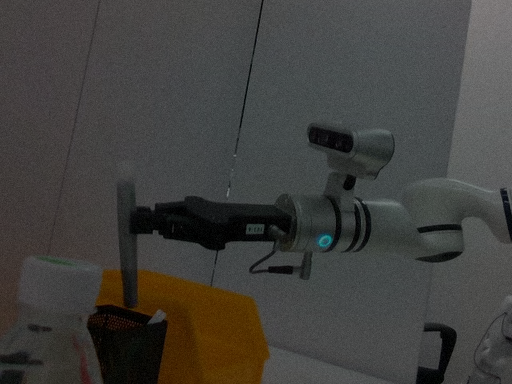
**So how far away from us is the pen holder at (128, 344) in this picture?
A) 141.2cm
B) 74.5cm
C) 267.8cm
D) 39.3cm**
D

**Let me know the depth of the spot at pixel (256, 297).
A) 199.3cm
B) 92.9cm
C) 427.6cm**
B

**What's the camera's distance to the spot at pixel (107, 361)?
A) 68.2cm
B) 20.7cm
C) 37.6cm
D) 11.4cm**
C

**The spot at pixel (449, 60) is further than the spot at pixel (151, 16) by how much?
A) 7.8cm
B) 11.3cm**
B

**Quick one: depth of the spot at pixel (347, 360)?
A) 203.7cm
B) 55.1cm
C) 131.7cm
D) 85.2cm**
D

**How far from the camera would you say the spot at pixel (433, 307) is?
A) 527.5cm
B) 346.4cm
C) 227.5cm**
C

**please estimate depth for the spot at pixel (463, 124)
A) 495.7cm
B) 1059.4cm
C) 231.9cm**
C

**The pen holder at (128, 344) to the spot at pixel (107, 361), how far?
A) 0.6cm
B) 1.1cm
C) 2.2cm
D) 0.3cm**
C

